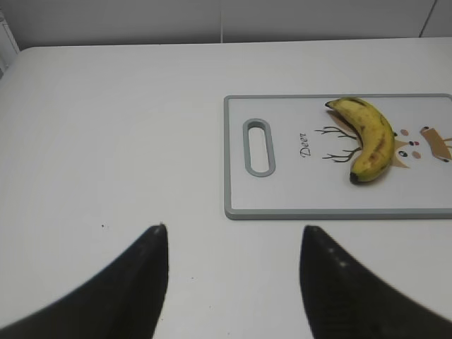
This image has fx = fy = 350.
### I want to know the distance between the gripper fingertips and the banana. Round it.
About 38 centimeters

